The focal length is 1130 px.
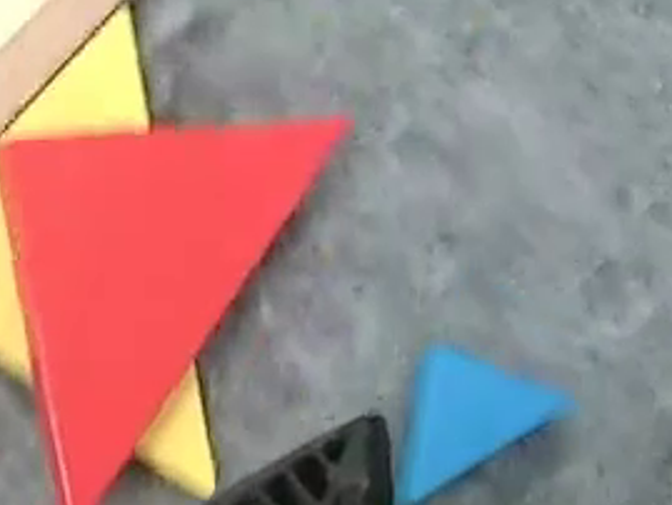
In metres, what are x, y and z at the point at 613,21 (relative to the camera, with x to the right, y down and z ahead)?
(0.075, -0.063, 0.303)

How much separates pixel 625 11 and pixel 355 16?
8.0 cm

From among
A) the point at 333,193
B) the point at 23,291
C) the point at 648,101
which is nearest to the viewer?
the point at 23,291

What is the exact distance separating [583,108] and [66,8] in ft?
0.422

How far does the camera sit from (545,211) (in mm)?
270

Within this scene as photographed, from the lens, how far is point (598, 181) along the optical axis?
0.279 meters

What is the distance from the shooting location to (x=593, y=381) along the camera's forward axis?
260 mm

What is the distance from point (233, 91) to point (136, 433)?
0.266 feet

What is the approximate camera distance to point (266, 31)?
26.7cm

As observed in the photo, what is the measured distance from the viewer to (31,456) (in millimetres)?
217

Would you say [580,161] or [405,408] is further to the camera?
[580,161]

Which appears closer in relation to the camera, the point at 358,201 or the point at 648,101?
the point at 358,201

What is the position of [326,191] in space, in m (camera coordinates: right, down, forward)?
(-0.002, -0.014, 0.253)

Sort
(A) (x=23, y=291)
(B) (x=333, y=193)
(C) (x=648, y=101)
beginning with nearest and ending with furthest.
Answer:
(A) (x=23, y=291)
(B) (x=333, y=193)
(C) (x=648, y=101)

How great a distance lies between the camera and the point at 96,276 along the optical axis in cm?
22.3

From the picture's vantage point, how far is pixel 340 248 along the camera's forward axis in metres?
0.250

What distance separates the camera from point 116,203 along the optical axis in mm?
230

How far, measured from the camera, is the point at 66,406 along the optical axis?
0.214 m

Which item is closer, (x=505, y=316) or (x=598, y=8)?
(x=505, y=316)

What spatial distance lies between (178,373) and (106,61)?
0.069m

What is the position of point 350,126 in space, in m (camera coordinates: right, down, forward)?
(0.003, -0.029, 0.260)

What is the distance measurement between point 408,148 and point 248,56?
0.138 ft

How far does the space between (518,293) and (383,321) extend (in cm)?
3.5
